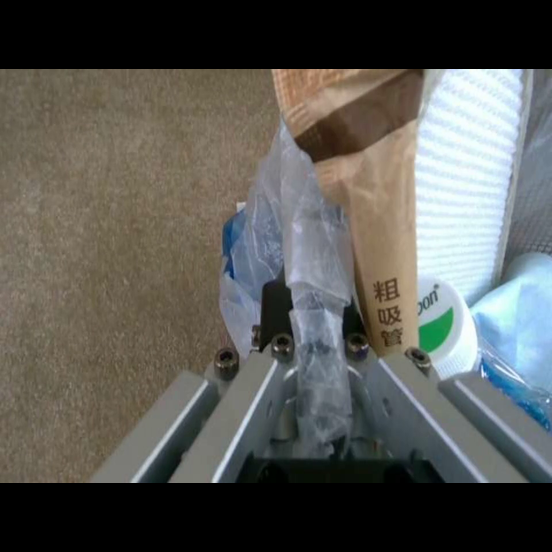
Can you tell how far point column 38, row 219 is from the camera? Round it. The depth of point column 38, row 219 is 35 cm.
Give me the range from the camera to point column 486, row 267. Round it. Point column 486, row 267 has a depth from the camera of 17 cm.
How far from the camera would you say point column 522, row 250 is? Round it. Relative to the camera, point column 522, row 250 sits at a depth of 17 cm.
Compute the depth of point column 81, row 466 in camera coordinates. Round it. The camera sees point column 81, row 466 at a depth of 29 cm.
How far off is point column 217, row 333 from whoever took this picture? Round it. Relative to the camera, point column 217, row 333 sits at a depth of 37 cm.
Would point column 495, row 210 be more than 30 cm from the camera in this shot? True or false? false
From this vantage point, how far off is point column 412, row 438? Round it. The depth of point column 412, row 438 is 7 cm.
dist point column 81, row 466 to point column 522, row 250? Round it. As the crow flies, point column 81, row 466 to point column 522, row 250 is 41 cm.
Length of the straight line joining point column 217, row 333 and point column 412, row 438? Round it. The vector from point column 217, row 333 to point column 412, row 438 has a length of 32 cm.
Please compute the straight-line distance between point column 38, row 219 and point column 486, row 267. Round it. Taking depth into account, point column 38, row 219 and point column 486, row 267 are 47 cm apart.
